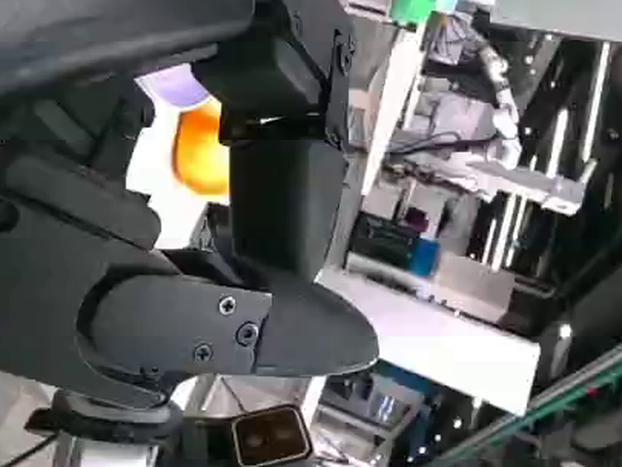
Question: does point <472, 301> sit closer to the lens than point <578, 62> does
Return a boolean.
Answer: true

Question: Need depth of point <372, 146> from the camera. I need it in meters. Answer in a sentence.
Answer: The z-distance from the camera to point <372, 146> is 1.40 metres.

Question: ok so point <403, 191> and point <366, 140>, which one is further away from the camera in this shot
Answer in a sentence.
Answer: Between point <403, 191> and point <366, 140>, the one lying at greater depth is point <403, 191>.

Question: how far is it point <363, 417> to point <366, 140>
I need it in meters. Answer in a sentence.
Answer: The 3D distance between point <363, 417> and point <366, 140> comes to 3.53 metres.

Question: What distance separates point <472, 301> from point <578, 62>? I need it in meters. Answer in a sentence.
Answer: Point <578, 62> lies at a distance from point <472, 301> of about 2.14 metres.

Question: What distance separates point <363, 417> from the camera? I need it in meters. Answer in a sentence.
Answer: Looking through the camera, point <363, 417> is about 4.55 metres away.

